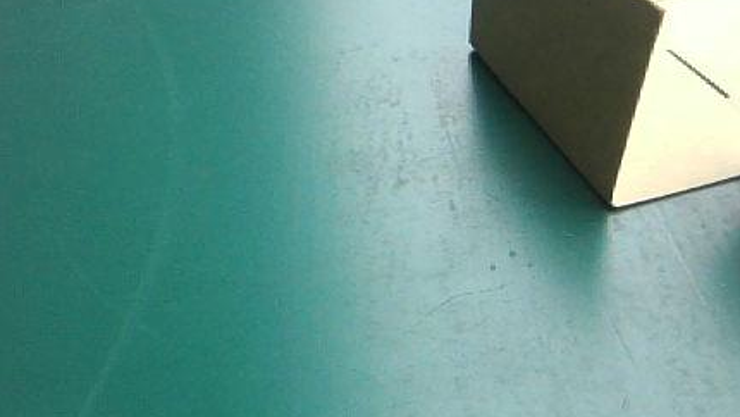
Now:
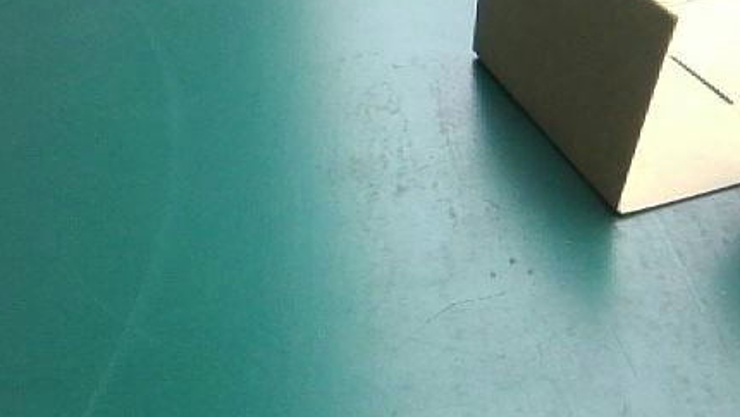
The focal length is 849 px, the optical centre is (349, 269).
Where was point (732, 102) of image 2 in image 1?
[727, 96]
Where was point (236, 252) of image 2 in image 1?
[235, 244]
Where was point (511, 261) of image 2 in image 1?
[511, 253]
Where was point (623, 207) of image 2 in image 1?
[617, 201]
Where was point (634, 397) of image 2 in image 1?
[633, 389]
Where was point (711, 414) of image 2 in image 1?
[710, 406]
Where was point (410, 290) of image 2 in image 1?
[409, 282]
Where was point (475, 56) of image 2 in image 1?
[472, 48]
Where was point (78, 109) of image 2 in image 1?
[76, 101]
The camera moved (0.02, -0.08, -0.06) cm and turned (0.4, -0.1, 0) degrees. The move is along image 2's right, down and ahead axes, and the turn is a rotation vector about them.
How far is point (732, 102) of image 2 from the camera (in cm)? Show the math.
Match in image 1: (727, 96)
Lens distortion: small
Without the rotation = (727, 96) rotated by (-0.4, 0.1, 0) degrees = (728, 102)
Parallax in x = 728 - 732 = -4 px, too small to triangulate
Depth ~ 48.6 cm
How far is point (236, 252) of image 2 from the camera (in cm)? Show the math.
Match in image 1: (235, 244)
Lens distortion: small
Without the rotation = (235, 244) rotated by (-0.4, 0.1, 0) degrees = (237, 250)
Parallax in y = 250 - 252 = -2 px, too small to triangulate
Depth ~ 42.0 cm
